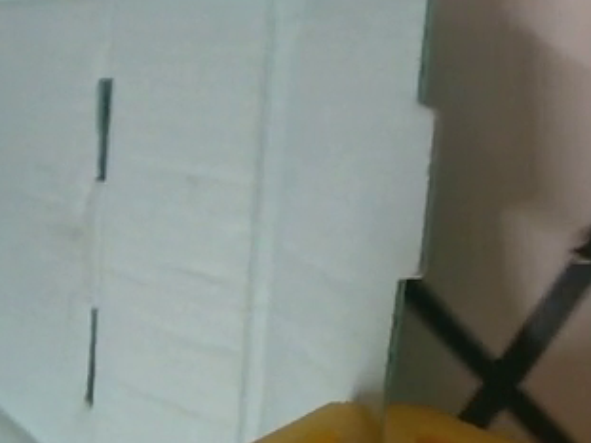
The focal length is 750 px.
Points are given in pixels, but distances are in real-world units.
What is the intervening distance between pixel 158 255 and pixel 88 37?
50 mm

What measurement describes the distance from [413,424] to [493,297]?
19 mm

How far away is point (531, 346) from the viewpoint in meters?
0.09

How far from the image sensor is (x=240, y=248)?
0.12 m

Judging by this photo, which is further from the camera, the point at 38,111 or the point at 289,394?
the point at 38,111

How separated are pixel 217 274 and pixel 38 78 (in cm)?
7.5

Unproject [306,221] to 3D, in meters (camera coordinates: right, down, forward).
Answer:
(0.002, 0.000, 0.110)

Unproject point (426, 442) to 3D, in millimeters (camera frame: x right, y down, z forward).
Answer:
(14, 24, 81)

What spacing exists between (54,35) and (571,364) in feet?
0.42

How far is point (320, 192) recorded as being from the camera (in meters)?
0.11

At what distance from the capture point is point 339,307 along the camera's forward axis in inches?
4.13

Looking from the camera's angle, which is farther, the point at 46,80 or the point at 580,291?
the point at 46,80

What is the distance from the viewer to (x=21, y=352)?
183 millimetres

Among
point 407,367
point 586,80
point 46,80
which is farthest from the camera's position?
point 46,80

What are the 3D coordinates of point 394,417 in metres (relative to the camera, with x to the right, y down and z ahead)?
(0.011, 0.022, 0.086)

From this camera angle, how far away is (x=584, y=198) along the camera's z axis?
0.08m

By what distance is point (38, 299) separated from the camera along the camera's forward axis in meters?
0.17

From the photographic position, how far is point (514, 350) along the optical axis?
0.09 metres

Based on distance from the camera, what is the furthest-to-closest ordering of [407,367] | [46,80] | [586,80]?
1. [46,80]
2. [407,367]
3. [586,80]

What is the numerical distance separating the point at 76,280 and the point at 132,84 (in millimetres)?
44

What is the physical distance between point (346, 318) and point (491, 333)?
0.80 inches

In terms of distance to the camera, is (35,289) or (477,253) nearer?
(477,253)

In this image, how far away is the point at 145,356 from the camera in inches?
5.65
